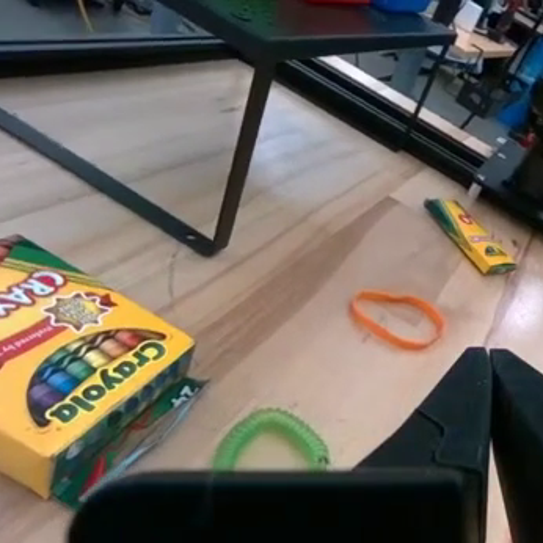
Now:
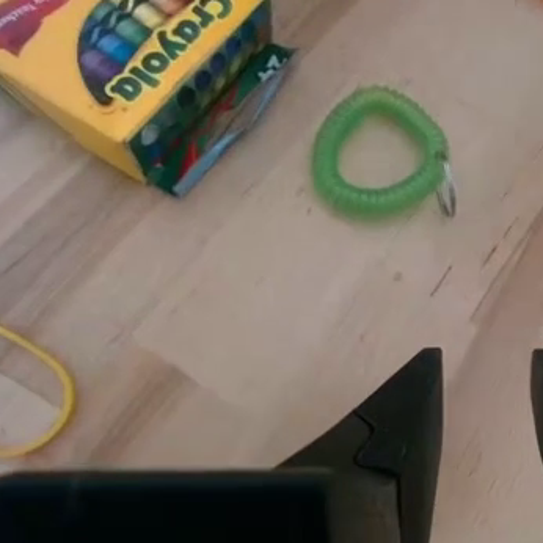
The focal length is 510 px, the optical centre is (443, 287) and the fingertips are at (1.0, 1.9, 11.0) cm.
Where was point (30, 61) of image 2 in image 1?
out of view
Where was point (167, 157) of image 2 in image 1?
[76, 472]
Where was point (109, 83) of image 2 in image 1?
[49, 409]
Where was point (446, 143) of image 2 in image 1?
[327, 450]
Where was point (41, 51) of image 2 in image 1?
out of view
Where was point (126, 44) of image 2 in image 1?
[72, 379]
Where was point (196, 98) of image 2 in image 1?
[121, 420]
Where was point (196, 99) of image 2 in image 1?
[121, 420]
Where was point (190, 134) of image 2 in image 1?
[103, 450]
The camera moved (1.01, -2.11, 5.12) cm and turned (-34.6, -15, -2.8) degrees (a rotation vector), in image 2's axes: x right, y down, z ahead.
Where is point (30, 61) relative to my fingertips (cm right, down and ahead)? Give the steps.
Same point in image 1: out of view, so can't triangulate
Depth: about 14.2 cm
Right of the camera: about -11.7 cm
Down from the camera: about -6.4 cm
From the fingertips = (right, down, depth) - fingertips = (-11.7, -6.4, 14.2) - (1.0, 1.9, 11.0) = (-12.7, -8.3, 3.2) cm
Would the fingertips close on that exact spot? no
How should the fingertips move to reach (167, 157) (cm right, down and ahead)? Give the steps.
Same point in image 1: (76, 472)
Lens distortion: small
Without the rotation = (76, 472) rotated by (34.6, 15, 2.8) degrees = (256, 136)
Parallax in x = 256 - 167 = 89 px
Pixels from centre = 256 - 443 = -187 px
Depth = (focal length * move right - pixels from centre * move ahead) / parallax = (510 * 1.01 - (-187) * 5.12) / 89 = (515.1 - (-957.44)) / 89 = 1472.54 / 89 = 16.5 cm
Right of the camera = (x - centre x) * depth / focal length = (167 - 443) * 16.5 / 510 = -8.9 cm
Down from the camera = (y - centre y) * depth / focal length = (157 - 287) * 16.5 / 510 = -4.2 cm
From the fingertips = (right, down, depth) - fingertips = (-8.9, -4.2, 16.5) - (1.0, 1.9, 11.0) = (-9.9, -6.1, 5.5) cm
Would the fingertips close on that exact spot? no
